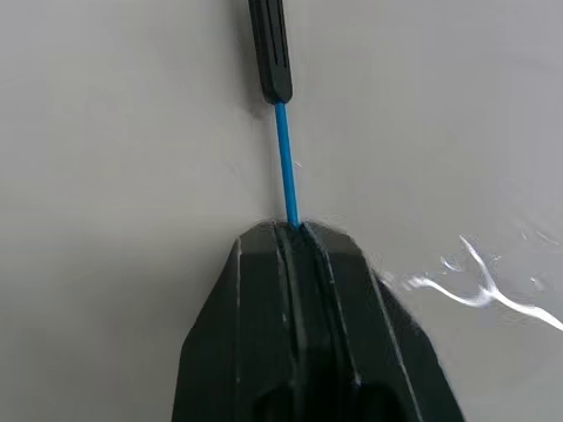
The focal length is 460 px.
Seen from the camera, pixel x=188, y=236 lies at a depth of 0.10 meters.
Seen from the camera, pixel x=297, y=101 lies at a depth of 0.11 meters.
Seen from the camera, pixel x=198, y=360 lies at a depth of 0.06 meters.
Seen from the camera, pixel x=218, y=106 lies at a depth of 0.10 meters.
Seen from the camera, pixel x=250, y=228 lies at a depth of 0.09 meters.
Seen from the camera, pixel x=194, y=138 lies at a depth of 0.10 meters.
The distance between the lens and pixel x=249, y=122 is 0.10 meters.
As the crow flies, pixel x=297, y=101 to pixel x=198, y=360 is 0.07 meters.
